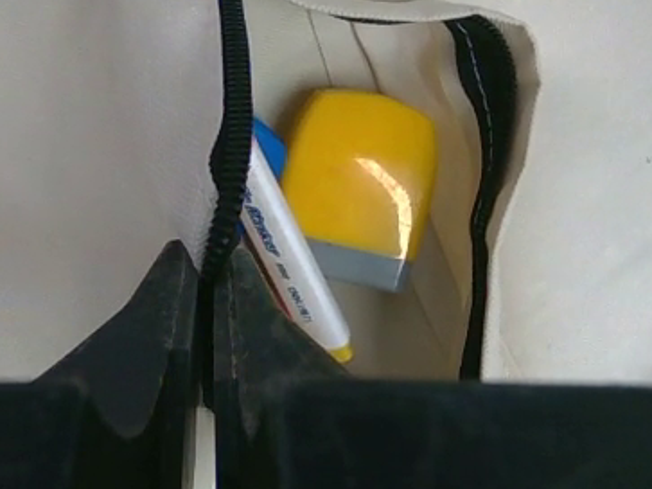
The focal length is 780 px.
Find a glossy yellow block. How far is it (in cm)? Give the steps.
Location: (361, 182)
Endpoints: (338, 278), (375, 91)
Size in pixels = √((375 − 338)² + (278 − 91)²) = 191 px
Actual size ≈ 5.4 cm
Distance = focal length × actual size ÷ size in pixels = 780 × 5.4 ÷ 191 = 22.1 cm
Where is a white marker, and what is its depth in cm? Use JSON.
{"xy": [295, 263], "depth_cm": 18.9}
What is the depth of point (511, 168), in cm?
22.2
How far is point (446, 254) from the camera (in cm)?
23.6
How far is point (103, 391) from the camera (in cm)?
8.0
